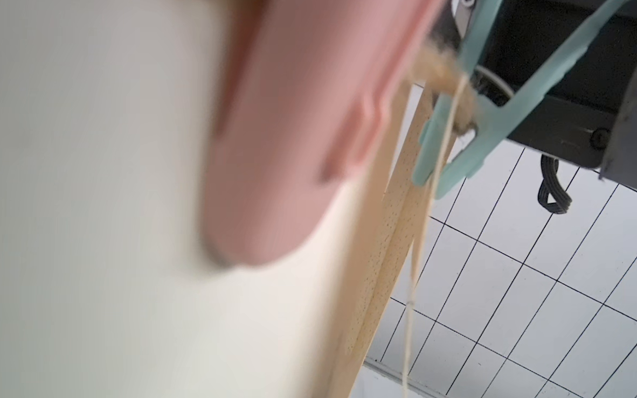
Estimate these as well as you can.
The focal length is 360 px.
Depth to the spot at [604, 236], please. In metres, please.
0.446 m

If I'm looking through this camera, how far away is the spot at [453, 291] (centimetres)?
56.0 cm

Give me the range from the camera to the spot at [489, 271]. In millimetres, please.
527 mm

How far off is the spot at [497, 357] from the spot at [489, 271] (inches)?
6.1 in

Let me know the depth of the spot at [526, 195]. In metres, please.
0.479 m

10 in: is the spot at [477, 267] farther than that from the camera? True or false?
True

